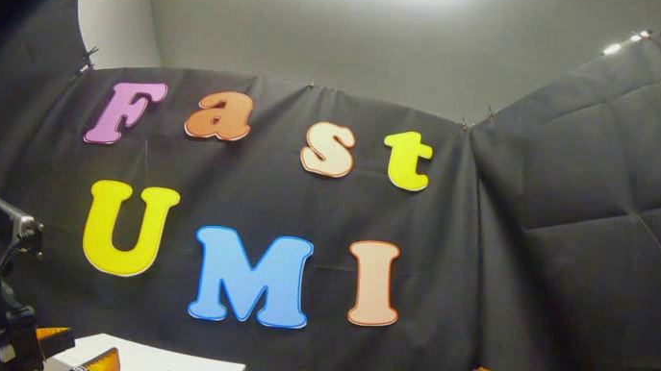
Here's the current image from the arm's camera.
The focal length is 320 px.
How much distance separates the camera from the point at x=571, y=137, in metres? approx. 0.637 meters
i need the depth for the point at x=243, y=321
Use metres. approx. 0.810 meters
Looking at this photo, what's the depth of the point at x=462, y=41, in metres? approx. 1.723 meters
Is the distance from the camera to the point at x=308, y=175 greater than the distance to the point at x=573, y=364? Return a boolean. true
